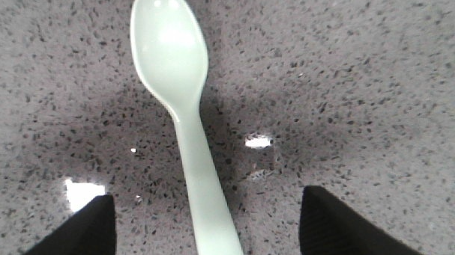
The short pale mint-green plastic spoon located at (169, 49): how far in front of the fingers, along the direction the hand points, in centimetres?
Around 7.1 cm
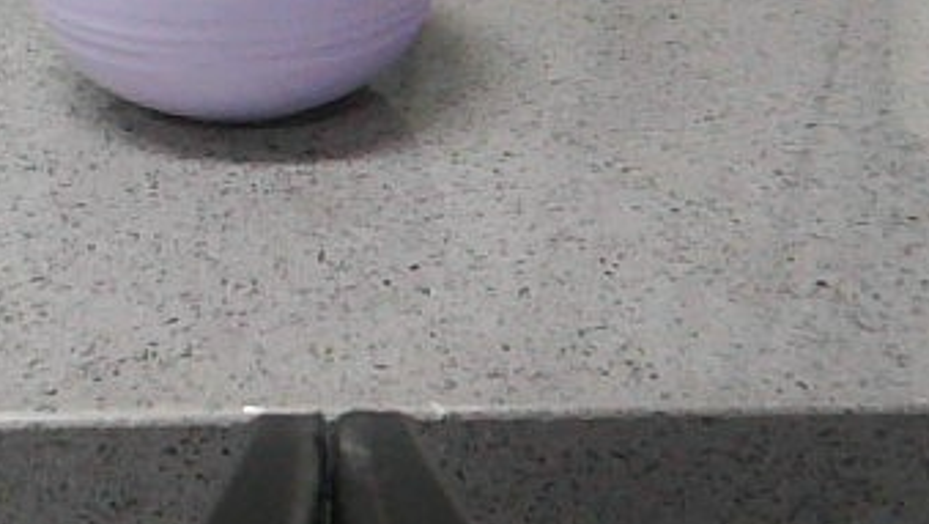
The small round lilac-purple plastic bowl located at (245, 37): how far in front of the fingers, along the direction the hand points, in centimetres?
Around 24.9 cm
